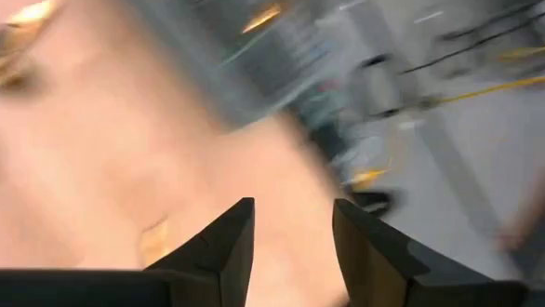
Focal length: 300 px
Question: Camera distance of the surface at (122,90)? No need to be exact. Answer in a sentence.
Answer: I'd say 36 cm.

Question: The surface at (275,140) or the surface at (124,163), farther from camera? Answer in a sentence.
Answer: The surface at (275,140) is farther.

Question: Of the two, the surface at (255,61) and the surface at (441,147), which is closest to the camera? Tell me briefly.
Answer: The surface at (255,61), I think.

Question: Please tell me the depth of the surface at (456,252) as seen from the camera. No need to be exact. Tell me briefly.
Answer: Depth: 152 cm.

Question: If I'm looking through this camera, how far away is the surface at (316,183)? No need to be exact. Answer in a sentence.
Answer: It's roughly 44 cm from the lens.

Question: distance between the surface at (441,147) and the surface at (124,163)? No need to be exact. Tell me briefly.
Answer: roughly 161 cm

